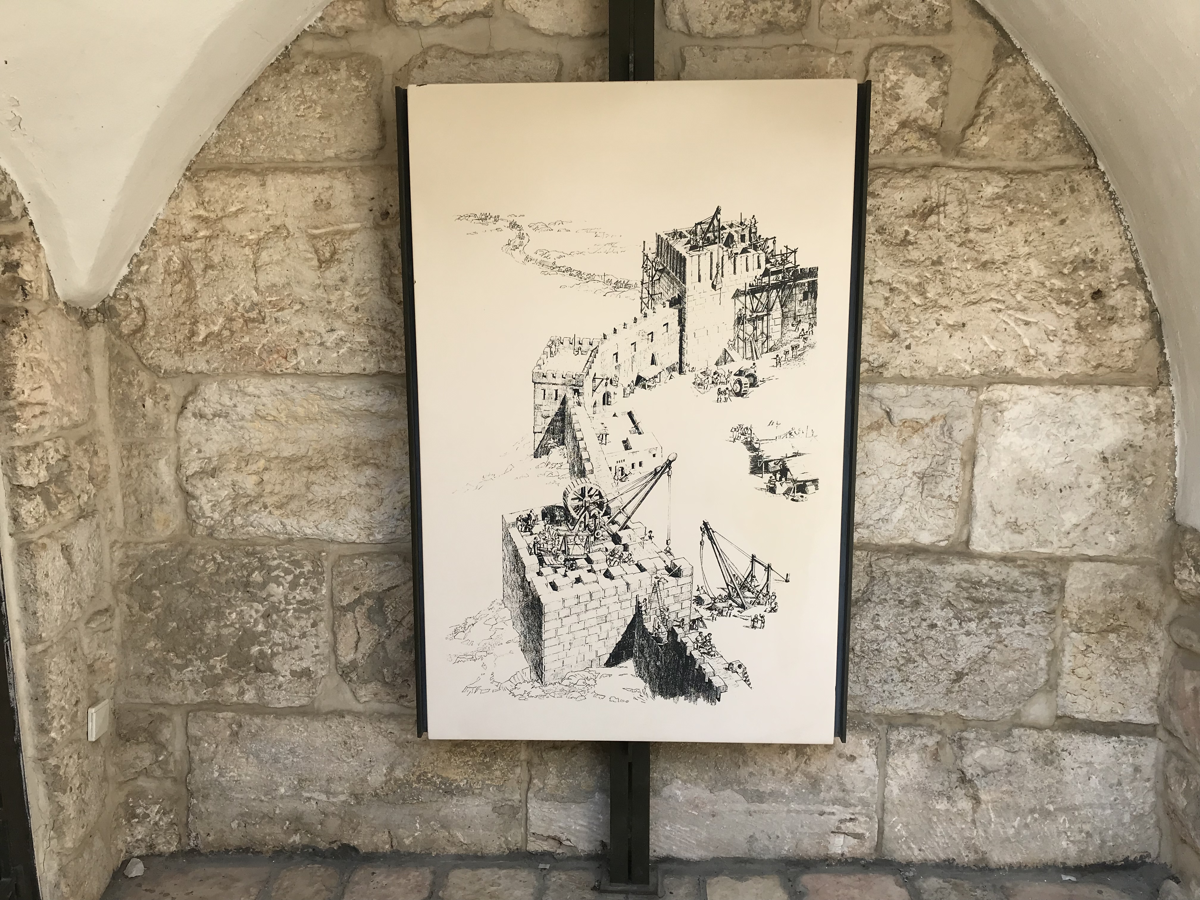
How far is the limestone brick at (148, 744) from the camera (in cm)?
268.0
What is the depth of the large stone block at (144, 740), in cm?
268.0
